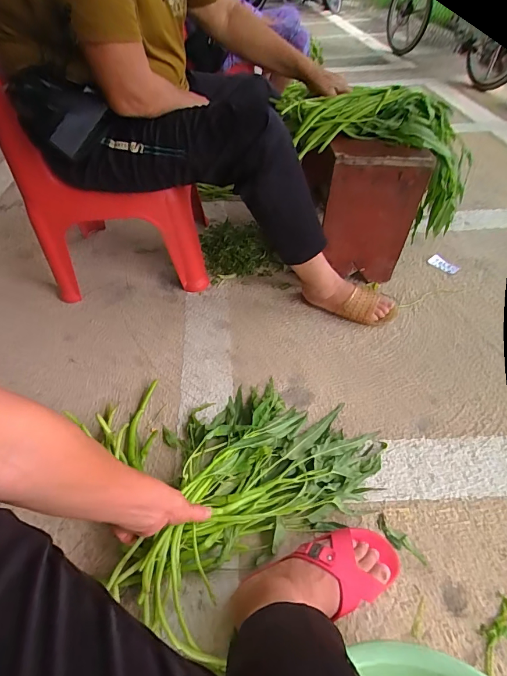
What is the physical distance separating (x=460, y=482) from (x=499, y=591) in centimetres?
15.2

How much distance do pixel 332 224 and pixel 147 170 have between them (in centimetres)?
42.9

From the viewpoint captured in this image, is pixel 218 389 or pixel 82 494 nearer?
pixel 82 494

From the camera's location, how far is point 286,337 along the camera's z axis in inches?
34.84

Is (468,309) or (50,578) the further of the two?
(468,309)

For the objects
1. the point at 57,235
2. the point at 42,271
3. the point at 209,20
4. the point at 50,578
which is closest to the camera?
the point at 50,578

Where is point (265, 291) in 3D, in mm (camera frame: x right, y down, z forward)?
(31, -123, 992)

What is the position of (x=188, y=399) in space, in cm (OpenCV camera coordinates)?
(-13.7, 12.9, 79.1)

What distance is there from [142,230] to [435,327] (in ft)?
2.915

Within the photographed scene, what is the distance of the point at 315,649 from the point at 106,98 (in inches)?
32.01

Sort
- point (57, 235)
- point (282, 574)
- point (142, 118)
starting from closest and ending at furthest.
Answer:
1. point (282, 574)
2. point (142, 118)
3. point (57, 235)

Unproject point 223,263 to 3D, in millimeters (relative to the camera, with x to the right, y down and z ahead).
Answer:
(-86, -215, 1085)

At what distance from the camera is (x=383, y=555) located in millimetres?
544

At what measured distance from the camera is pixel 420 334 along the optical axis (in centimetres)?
84.6

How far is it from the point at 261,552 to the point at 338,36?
6.812 feet

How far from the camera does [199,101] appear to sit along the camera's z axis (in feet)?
2.411

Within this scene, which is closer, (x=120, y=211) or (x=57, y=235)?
(x=120, y=211)

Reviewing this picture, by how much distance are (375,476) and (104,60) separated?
0.789 m

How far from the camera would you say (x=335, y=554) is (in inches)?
20.66

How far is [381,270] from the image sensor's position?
3.054ft

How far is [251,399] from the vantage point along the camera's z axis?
0.773 m

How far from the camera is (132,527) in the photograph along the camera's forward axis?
0.431 meters

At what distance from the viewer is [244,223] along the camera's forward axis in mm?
1220
